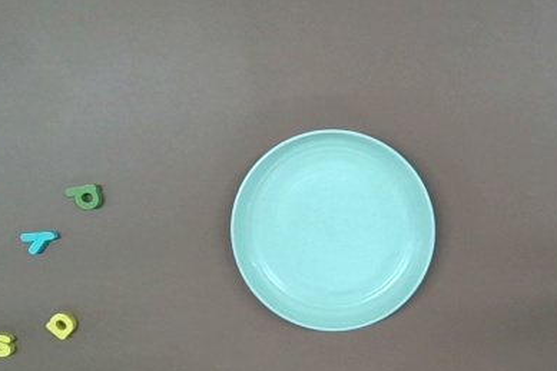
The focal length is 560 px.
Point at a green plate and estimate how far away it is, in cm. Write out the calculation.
Location: (331, 229)
Opposite edges: (261, 158), (405, 302)
Span in pixels = √((405 - 261)² + (302 - 158)²) = 204 px
True span ≈ 19.9 cm
Distance = focal length × true span / span in pixels = 560 × 19.9 / 204 = 54.6 cm
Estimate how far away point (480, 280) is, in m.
0.57
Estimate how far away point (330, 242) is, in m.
0.56
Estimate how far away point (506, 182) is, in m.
0.55
